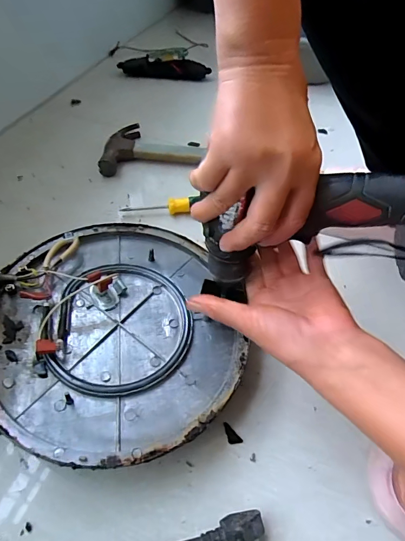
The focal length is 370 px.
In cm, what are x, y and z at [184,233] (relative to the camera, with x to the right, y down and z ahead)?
(-2.7, -5.5, 56.5)

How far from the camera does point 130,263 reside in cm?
46.5

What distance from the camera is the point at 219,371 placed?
1.269 feet

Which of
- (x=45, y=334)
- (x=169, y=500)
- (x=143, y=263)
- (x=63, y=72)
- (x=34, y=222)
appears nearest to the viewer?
(x=169, y=500)

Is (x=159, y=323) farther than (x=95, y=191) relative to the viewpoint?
No

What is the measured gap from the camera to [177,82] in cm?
84.6

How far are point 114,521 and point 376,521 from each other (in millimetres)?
237

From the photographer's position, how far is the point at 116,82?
827 millimetres

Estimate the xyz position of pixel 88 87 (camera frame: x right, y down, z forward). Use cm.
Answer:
(-24.3, -39.0, 79.6)

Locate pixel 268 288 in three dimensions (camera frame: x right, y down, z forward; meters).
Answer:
(0.060, 0.016, 0.338)

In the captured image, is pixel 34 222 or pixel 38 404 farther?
pixel 34 222

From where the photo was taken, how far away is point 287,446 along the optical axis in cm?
37.5

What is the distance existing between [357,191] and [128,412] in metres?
0.275

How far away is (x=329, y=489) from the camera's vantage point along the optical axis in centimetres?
35.5

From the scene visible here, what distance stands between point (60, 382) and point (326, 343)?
251 millimetres

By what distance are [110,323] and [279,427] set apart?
0.685 ft

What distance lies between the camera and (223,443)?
374mm

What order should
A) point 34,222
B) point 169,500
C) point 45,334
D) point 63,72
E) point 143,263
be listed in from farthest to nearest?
1. point 63,72
2. point 34,222
3. point 143,263
4. point 45,334
5. point 169,500

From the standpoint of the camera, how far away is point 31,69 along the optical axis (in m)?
1.343

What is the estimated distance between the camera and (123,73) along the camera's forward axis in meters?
0.845

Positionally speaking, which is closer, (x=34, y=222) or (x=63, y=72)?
(x=34, y=222)

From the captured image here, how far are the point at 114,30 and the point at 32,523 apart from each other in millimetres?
1542

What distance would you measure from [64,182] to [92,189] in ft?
0.179
